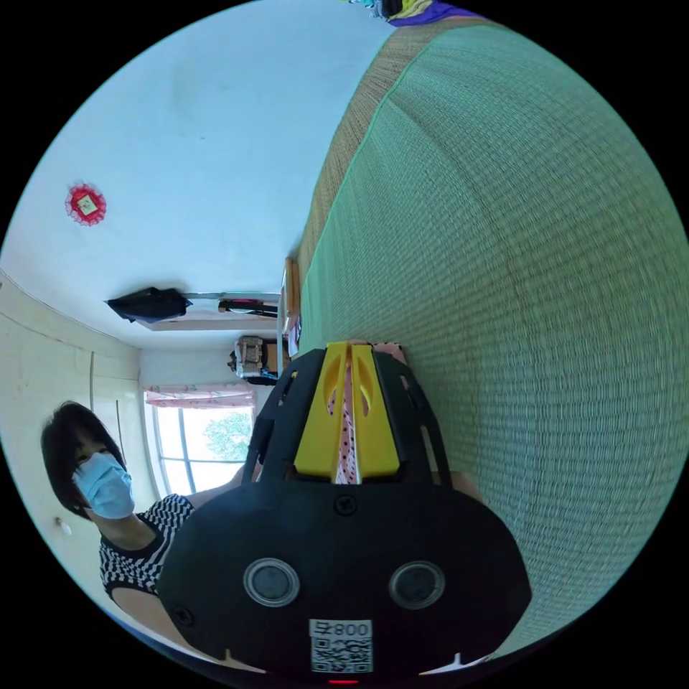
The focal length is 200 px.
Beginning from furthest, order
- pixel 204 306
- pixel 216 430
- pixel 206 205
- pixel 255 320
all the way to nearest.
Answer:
pixel 216 430
pixel 255 320
pixel 204 306
pixel 206 205

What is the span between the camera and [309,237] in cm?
89.8

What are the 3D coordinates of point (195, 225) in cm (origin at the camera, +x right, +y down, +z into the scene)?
(-87.5, -71.8, 81.6)

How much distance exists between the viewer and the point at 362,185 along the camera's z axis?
349 mm

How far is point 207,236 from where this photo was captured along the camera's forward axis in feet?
3.077

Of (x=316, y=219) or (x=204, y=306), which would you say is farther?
(x=204, y=306)

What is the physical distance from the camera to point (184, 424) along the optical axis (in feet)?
10.922

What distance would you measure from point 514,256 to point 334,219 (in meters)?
0.562

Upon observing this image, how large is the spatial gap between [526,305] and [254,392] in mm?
4260

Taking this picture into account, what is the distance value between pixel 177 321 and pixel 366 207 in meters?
3.277

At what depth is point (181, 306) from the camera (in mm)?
1451

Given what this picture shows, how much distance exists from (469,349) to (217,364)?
4356 mm

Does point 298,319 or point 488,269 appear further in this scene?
point 298,319

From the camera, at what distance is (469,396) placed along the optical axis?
0.537 feet

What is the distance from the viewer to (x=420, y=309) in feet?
0.746

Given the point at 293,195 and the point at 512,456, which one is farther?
the point at 293,195

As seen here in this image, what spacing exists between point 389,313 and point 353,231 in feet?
0.824

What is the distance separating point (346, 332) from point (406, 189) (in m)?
0.323

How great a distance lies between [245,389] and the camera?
144.58 inches

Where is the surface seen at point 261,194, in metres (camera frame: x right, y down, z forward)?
(-0.424, -0.762, 0.751)

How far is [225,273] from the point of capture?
1372 millimetres

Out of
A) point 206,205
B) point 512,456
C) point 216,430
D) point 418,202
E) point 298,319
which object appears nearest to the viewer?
point 512,456

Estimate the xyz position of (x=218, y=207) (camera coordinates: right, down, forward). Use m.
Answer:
(-0.673, -0.743, 0.753)
